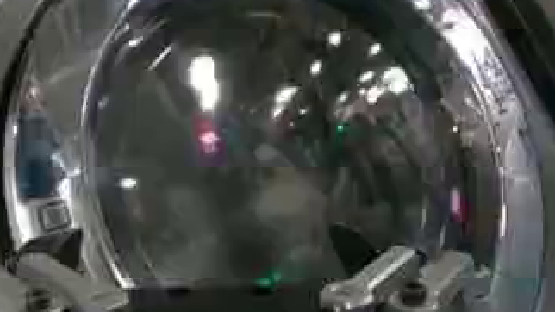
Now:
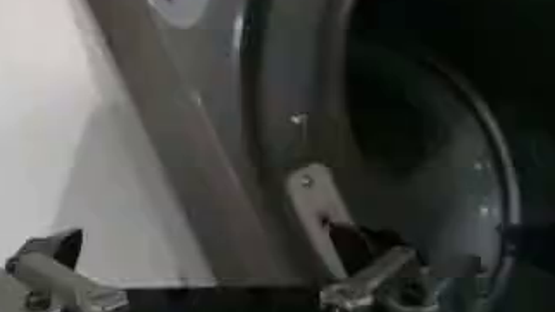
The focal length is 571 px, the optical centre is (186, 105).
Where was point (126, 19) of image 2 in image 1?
out of view
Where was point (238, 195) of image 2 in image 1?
out of view
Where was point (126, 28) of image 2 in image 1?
out of view
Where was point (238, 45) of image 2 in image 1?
out of view
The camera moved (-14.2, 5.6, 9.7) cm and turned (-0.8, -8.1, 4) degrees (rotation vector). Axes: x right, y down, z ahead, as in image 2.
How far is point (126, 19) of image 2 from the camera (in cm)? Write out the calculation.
Same point in image 1: out of view, so can't triangulate
Depth: about 45.6 cm
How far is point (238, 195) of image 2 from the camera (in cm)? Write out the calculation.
Same point in image 1: out of view, so can't triangulate
Depth: about 41.4 cm
